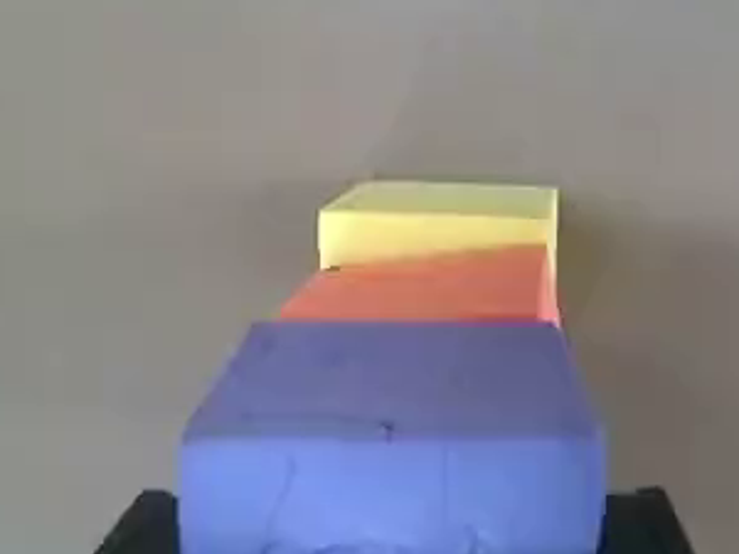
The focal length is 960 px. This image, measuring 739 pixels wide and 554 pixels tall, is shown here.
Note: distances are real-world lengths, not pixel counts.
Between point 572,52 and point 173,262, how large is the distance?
148 millimetres

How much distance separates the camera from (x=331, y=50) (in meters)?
0.297

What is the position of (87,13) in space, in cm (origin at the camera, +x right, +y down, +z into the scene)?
(-9.0, -8.5, 31.1)

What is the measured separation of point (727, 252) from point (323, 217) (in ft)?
0.422

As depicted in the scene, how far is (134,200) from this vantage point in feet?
1.062

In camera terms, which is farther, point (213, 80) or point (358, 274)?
point (213, 80)

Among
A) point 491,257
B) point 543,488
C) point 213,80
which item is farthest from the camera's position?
point 213,80

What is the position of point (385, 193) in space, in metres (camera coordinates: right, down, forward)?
(0.005, -0.025, 0.285)

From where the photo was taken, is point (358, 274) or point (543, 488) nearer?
point (543, 488)

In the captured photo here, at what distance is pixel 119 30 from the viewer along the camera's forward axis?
12.23 inches

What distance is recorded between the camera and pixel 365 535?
0.384ft

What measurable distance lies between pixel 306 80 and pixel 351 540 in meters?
0.208

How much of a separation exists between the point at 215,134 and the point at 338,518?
21.4 cm

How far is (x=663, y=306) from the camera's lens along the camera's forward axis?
11.61 inches

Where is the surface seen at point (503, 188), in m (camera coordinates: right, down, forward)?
(0.042, -0.027, 0.290)

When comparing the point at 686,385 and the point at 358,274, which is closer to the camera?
the point at 358,274

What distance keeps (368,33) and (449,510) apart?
206mm

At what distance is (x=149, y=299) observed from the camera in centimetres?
33.1

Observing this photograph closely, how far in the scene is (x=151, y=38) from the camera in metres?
0.309

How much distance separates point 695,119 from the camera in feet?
0.915

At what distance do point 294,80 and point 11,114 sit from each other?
98mm

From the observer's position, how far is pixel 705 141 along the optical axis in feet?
0.918

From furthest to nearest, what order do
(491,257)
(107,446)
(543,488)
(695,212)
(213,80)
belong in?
1. (107,446)
2. (213,80)
3. (695,212)
4. (491,257)
5. (543,488)
